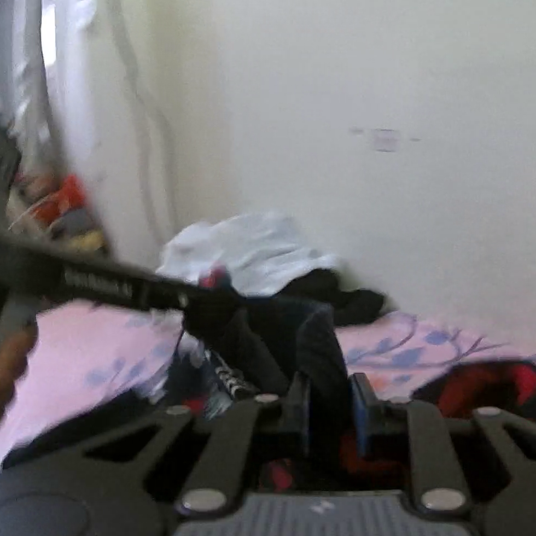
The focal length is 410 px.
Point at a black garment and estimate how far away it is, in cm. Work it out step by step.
Pixel: (356, 307)
Edges: (293, 280), (377, 318)
Size in pixels = √((377 - 293)² + (318 - 280)²) = 92 px
Actual size ≈ 11.1 cm
Depth = focal length × actual size / size in pixels = 410 × 11.1 / 92 = 49.5 cm
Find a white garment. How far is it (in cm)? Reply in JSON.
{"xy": [262, 251], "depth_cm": 54.6}
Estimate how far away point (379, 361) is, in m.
0.414
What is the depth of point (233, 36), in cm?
50.7
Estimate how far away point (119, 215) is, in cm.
75.1
